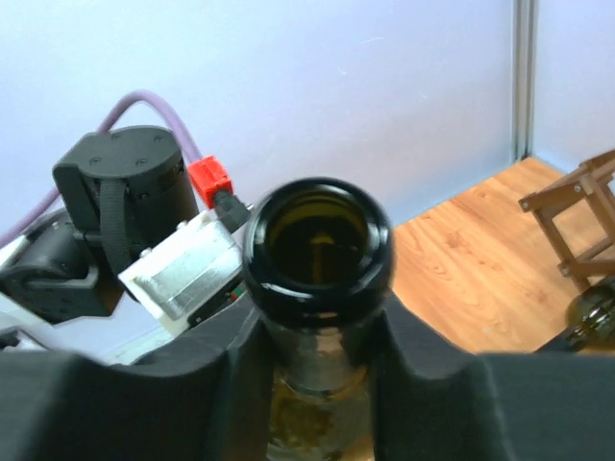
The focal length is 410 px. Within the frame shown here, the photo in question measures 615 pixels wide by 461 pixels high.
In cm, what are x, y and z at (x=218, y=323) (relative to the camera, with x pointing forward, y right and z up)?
(9.8, -2.0, -2.2)

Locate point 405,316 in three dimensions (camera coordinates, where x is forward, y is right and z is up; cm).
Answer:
(9.9, 2.4, -2.1)

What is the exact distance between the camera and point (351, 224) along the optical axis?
9.7 cm

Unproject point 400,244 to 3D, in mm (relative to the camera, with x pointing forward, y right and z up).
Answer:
(788, 181, -27)

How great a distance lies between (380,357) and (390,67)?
26.75 inches

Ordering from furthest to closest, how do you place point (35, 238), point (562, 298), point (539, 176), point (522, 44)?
point (539, 176), point (522, 44), point (562, 298), point (35, 238)

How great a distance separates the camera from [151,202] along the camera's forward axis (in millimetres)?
240

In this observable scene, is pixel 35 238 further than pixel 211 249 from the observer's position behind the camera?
Yes

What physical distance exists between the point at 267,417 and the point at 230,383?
4.6cm

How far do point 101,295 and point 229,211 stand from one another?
14.9cm

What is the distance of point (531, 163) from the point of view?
836 mm

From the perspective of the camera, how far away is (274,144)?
27.45 inches

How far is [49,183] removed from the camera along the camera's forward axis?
61.8 centimetres

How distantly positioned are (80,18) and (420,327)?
59.8cm

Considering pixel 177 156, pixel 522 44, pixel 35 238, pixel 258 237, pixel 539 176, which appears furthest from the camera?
pixel 539 176

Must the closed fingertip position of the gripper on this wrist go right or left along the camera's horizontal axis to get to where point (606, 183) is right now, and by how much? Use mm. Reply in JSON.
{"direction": "right", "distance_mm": 350}

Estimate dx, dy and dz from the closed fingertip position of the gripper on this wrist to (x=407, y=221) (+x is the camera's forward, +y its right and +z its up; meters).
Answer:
(0.681, 0.200, 0.037)

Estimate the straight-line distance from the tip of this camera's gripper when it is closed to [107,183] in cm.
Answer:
14.7

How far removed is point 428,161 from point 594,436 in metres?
0.84

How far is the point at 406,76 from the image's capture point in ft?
2.32

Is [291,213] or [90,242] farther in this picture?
[90,242]

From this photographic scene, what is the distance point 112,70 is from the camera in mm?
566

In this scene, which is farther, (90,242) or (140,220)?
(90,242)

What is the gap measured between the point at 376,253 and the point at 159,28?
22.83 inches

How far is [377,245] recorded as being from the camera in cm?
8.7

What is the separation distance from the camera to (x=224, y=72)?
2.005 feet

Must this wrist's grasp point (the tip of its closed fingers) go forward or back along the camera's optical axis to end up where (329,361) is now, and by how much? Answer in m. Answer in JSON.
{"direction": "back", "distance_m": 0.047}
